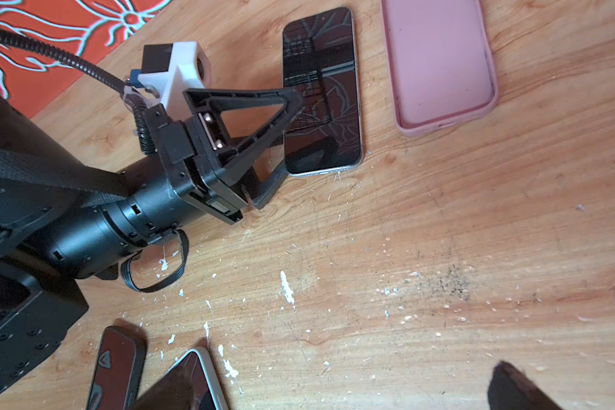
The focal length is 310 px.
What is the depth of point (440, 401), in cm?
19.9
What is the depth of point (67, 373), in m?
0.398
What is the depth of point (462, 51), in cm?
23.2
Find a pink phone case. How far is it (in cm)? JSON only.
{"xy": [442, 71], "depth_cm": 23.7}
